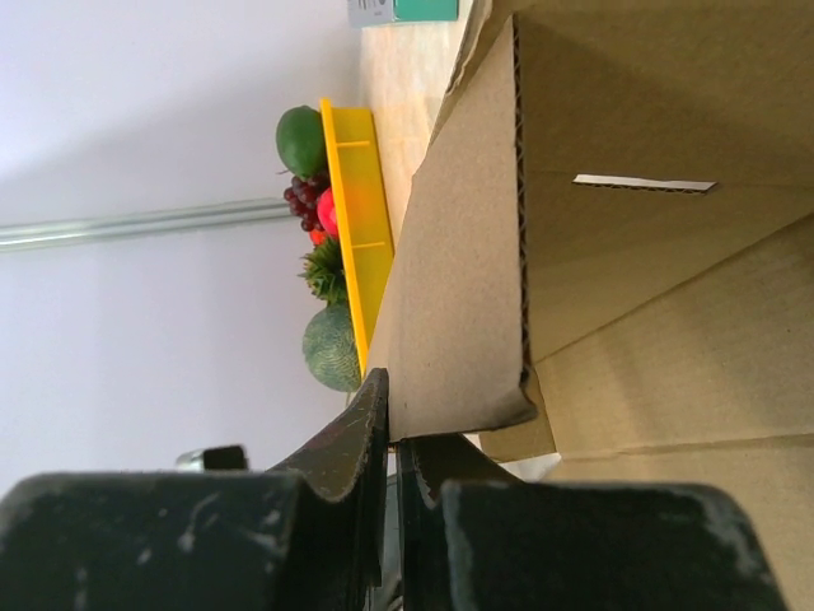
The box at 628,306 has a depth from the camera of 17.9 cm.
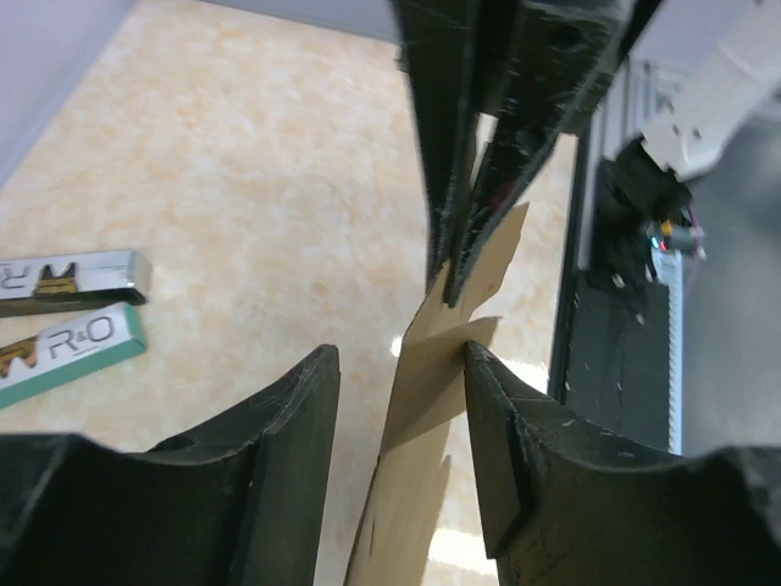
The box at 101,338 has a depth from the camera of 47.9 cm.
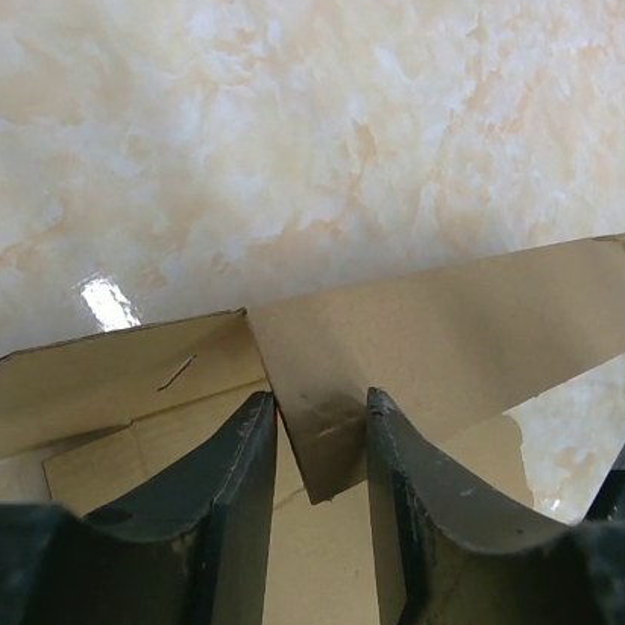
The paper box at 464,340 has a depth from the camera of 17.9 cm.
